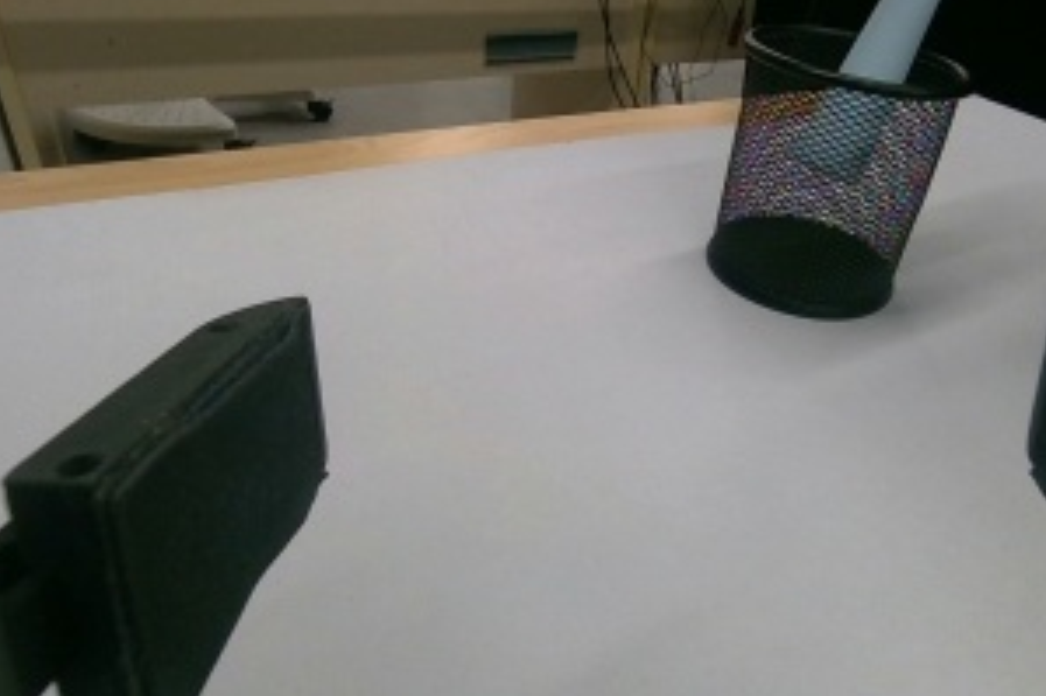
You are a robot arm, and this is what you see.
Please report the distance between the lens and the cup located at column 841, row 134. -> 27.7 cm
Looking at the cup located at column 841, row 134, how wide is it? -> 7.6 cm
